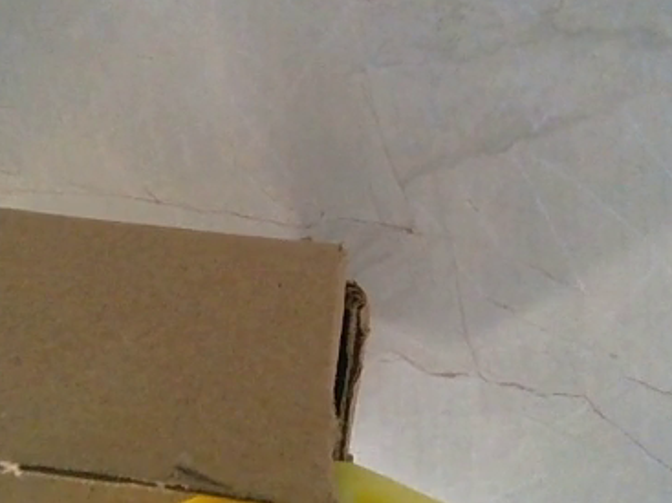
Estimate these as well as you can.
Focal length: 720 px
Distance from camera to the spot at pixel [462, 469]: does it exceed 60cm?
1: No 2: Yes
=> 1: No
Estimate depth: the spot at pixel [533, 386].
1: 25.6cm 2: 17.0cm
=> 1: 25.6cm
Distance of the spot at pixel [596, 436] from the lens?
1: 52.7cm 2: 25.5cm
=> 2: 25.5cm
